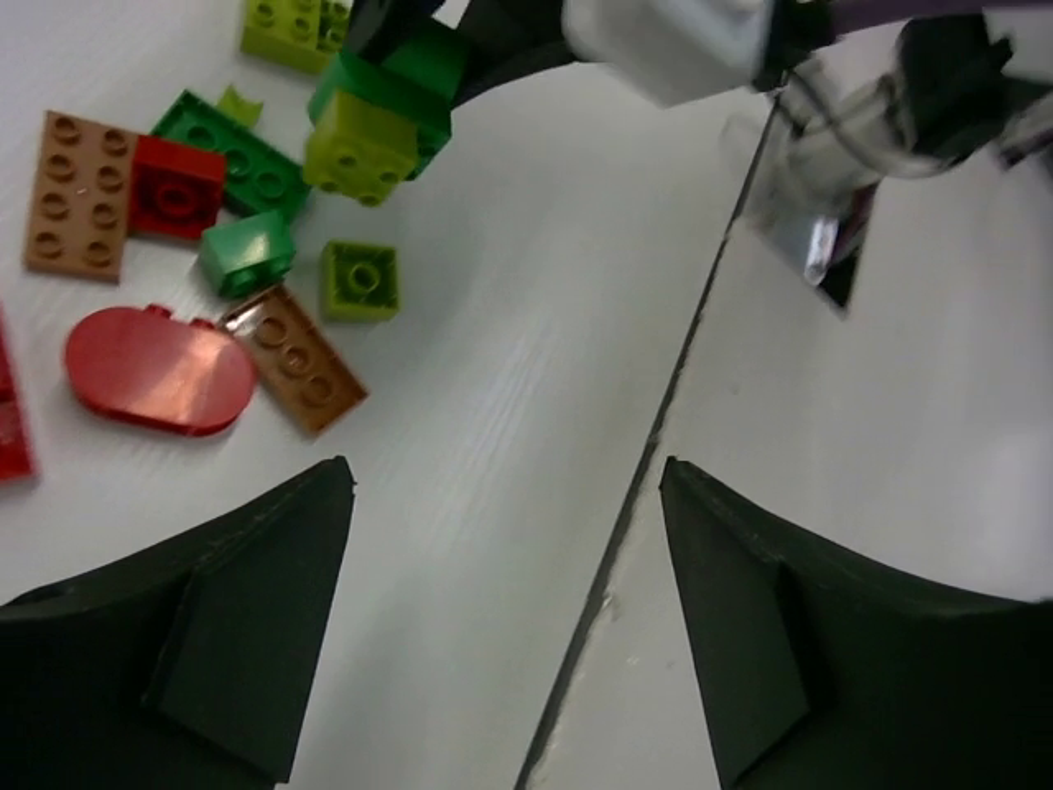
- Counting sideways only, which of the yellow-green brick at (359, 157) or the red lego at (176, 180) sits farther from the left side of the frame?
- The yellow-green brick.
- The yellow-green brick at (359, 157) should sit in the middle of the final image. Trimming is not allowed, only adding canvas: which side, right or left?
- Left.
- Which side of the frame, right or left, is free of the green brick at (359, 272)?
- Right.
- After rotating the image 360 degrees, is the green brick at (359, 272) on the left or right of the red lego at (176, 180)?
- Right.
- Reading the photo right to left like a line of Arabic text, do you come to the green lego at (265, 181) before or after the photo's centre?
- After.
